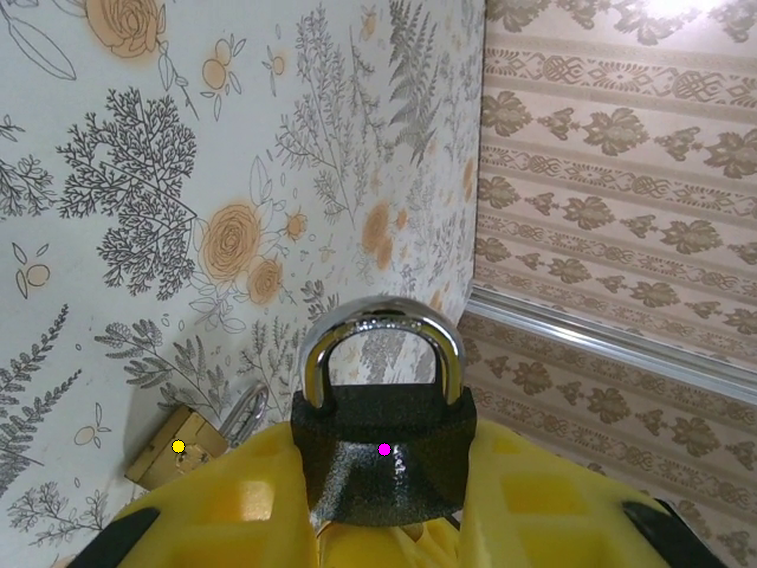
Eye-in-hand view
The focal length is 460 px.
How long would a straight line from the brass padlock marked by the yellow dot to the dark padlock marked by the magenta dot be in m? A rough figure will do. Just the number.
0.17

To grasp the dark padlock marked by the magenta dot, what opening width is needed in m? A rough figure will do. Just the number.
0.03

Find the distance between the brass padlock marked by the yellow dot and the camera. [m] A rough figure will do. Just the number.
0.22

